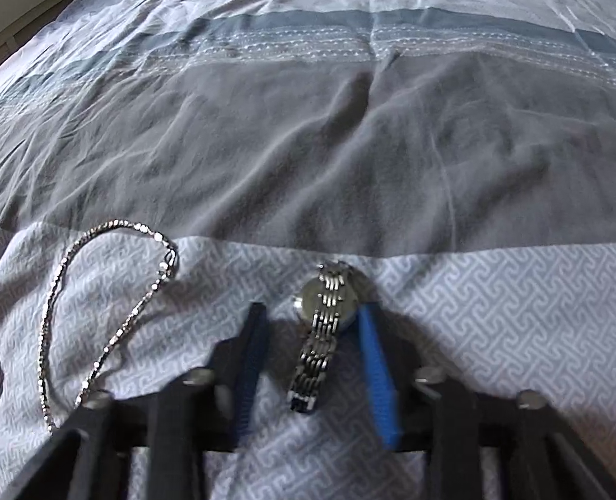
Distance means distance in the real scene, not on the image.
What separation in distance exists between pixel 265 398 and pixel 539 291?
4.00 inches

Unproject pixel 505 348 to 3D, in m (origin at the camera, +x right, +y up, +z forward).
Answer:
(0.064, -0.034, 0.097)

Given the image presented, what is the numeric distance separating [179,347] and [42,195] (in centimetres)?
15.3

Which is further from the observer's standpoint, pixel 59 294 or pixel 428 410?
pixel 59 294

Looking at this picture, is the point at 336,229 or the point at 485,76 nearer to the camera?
the point at 336,229

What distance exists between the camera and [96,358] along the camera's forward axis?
0.375ft

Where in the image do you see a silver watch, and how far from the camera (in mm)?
[329, 293], 116 mm

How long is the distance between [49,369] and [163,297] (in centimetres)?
6.7

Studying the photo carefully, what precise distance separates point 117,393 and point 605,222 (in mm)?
212

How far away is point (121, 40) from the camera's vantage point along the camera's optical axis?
32.1cm

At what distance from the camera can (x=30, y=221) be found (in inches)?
6.40

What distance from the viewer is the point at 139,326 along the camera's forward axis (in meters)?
0.120

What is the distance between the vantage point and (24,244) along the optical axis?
148mm

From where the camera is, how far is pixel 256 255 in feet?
0.427

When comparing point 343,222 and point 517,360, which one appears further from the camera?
point 343,222

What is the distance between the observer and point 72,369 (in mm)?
112

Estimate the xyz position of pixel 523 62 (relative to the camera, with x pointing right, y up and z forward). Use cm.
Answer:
(15.3, 12.9, 18.1)

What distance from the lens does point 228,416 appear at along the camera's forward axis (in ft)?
0.225

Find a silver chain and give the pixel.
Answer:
[45,326]
